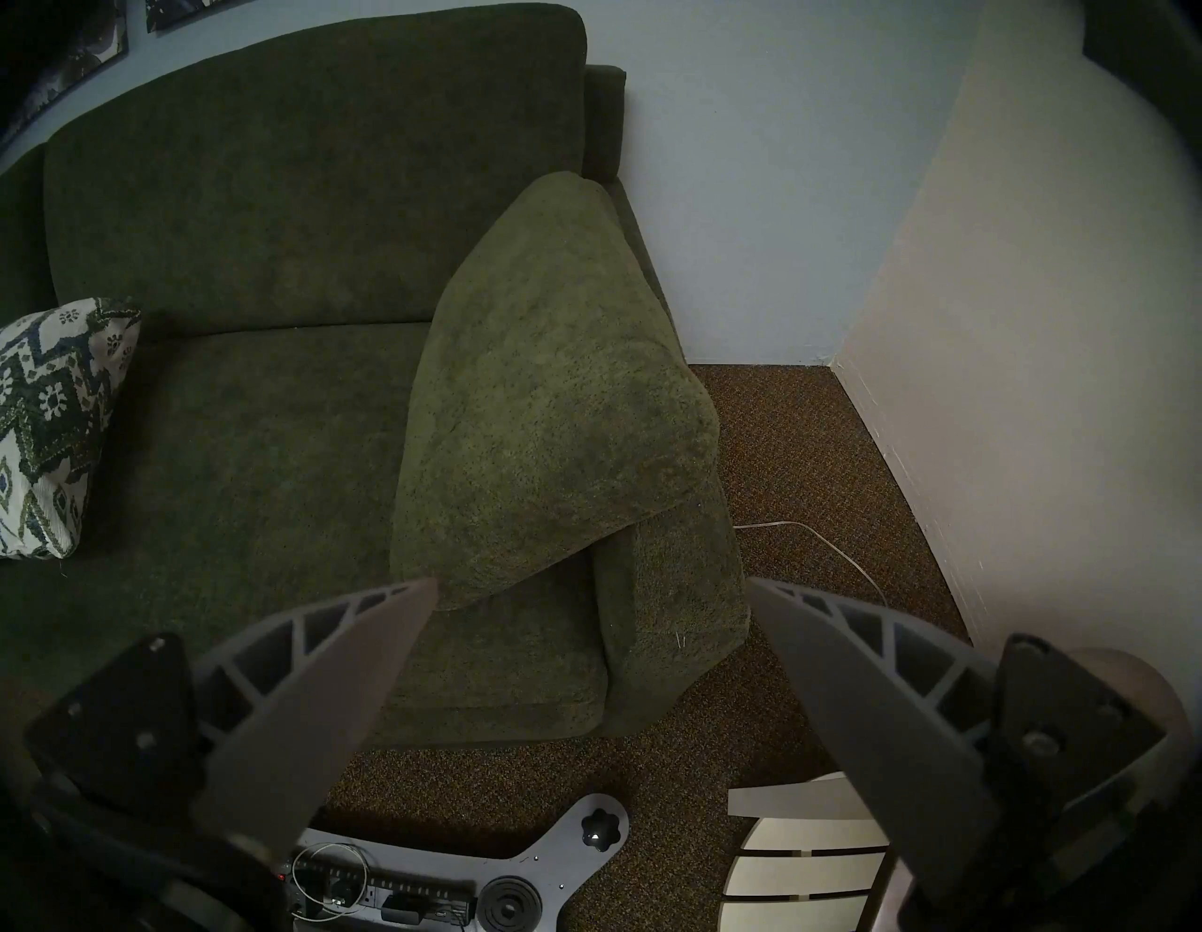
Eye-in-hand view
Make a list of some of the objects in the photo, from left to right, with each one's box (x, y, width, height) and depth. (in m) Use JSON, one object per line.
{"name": "green sofa", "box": [0, 4, 748, 742], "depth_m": 0.587}
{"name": "white slatted stool", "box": [719, 773, 169, 159], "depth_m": 0.617}

